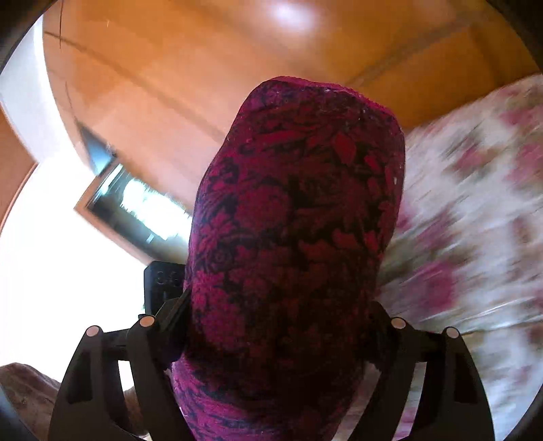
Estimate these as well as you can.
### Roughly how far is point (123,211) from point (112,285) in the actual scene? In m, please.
1.156 m

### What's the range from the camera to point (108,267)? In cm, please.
236.9 cm

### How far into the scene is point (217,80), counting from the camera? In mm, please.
455 mm

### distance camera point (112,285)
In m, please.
2.274 m

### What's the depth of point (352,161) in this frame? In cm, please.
8.1 cm

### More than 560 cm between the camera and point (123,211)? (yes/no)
no

